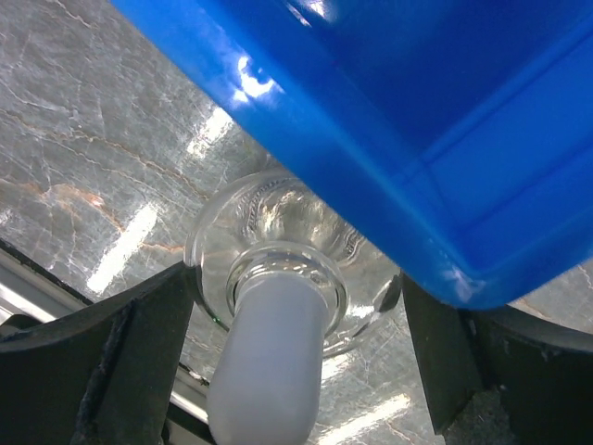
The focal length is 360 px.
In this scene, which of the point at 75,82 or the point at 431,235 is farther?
the point at 75,82

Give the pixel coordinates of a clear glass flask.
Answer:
(278, 218)

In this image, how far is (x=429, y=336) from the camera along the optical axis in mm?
118

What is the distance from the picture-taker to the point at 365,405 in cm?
22.9

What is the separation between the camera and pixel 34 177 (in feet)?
0.58

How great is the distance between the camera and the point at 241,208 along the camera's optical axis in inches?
4.91

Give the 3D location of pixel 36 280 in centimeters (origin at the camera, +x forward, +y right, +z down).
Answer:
(21.2, -15.6, 3.3)

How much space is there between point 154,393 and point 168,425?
0.17 meters

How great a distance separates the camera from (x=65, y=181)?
17.6 cm

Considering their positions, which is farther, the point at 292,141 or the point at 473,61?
the point at 473,61

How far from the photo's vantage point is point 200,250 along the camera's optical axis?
0.13m

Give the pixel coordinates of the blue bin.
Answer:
[389, 148]

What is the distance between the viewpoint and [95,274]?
20.3cm

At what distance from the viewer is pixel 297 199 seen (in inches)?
4.74

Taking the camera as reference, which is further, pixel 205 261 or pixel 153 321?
pixel 205 261

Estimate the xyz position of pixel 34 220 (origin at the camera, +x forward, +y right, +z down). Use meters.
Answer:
(0.189, -0.141, -0.002)

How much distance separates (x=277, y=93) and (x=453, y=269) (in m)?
0.05

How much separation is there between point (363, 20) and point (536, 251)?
0.324 ft

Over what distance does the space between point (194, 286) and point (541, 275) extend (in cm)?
11.0
